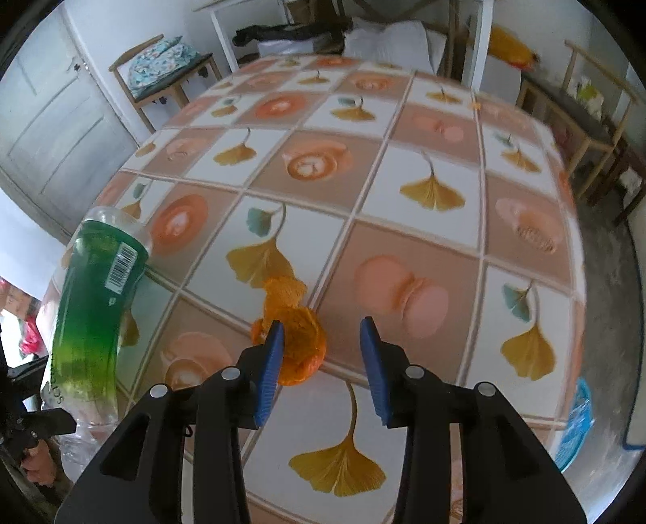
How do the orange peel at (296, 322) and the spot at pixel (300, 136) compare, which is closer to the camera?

The orange peel at (296, 322) is the nearer one.

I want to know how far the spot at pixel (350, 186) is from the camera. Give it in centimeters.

It's roughly 18.6 cm from the lens.

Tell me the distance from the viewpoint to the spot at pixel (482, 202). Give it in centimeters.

16.5 cm.

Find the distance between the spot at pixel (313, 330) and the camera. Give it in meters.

Approximately 0.117 m.

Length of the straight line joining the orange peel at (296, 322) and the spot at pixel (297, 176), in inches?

I get 5.2 in.

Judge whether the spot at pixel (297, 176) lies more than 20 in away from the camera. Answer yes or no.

No.

